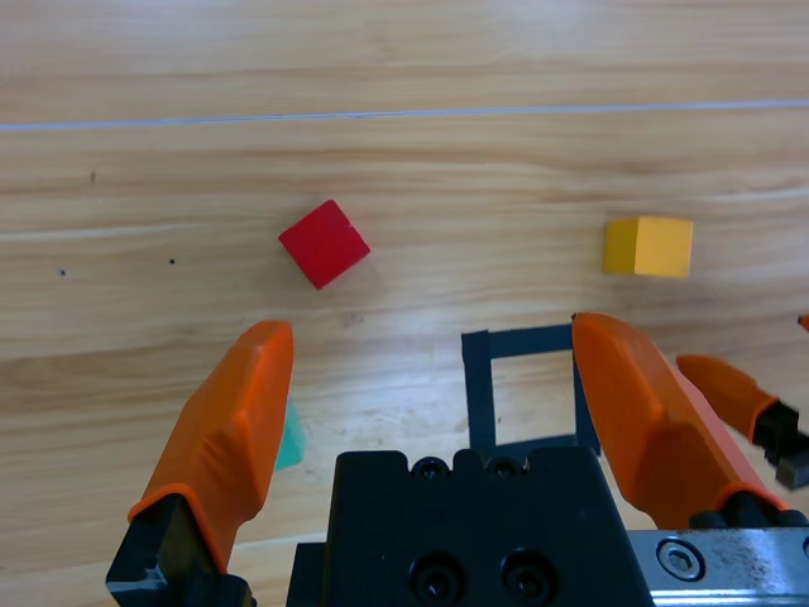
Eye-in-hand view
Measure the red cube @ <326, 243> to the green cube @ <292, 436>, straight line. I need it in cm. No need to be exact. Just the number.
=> 12
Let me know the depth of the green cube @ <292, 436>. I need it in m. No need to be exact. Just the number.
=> 0.30
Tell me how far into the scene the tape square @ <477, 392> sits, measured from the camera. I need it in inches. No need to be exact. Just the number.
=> 14
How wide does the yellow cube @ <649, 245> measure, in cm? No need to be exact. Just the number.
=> 4
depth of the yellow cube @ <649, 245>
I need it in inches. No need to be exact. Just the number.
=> 13
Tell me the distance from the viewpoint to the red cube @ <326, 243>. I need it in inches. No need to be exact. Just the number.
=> 12
